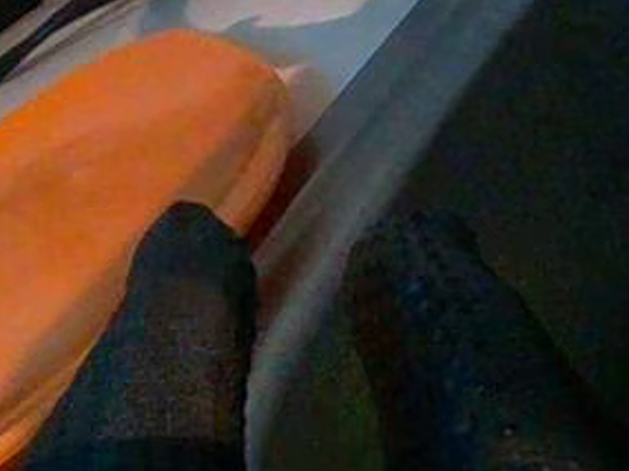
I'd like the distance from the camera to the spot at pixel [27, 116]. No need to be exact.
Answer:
13 inches.
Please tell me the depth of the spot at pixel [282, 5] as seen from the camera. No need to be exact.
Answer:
14 inches.
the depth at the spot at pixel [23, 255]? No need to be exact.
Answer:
10 inches.
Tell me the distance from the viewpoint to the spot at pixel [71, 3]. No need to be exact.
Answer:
19 inches.
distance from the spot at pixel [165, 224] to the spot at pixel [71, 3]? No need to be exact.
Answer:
16 inches.
